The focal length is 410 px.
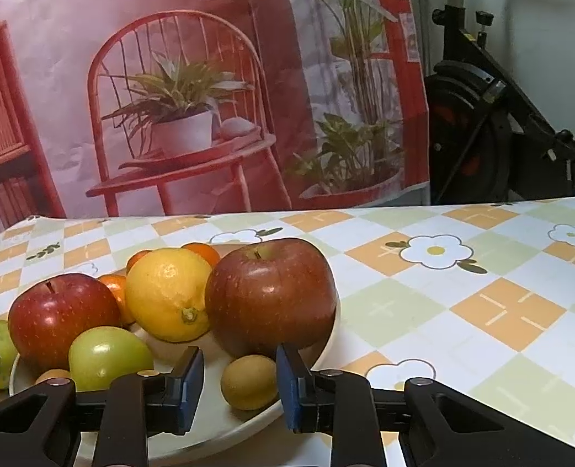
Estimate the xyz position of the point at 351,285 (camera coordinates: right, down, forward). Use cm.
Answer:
(4.4, 3.5, 27.8)

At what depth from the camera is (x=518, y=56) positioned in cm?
113.2

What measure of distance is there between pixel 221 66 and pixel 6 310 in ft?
2.411

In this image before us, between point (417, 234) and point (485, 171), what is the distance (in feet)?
3.143

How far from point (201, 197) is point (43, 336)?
786mm

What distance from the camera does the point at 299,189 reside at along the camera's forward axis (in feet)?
3.503

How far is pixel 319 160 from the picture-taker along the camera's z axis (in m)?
1.066

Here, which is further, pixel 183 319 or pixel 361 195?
pixel 361 195

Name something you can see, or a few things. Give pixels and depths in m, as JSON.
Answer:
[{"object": "darker red apple", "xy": [271, 295], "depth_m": 0.184}, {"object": "small brownish fruit", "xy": [249, 382], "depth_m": 0.168}, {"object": "plate", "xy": [208, 411], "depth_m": 0.183}, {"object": "printed backdrop", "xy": [160, 39], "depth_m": 0.800}]

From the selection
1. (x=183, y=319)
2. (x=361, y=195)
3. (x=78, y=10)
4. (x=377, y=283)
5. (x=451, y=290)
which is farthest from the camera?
(x=361, y=195)

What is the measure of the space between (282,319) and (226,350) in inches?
1.80

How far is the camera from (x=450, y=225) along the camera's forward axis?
336 millimetres

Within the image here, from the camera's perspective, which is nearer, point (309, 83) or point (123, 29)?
point (123, 29)

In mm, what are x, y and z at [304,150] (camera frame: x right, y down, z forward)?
(45, -211, 1039)

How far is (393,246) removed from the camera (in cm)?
31.7

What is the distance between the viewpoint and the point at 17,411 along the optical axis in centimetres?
6.6

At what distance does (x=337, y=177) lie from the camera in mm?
1104

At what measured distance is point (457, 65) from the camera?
1.083 m
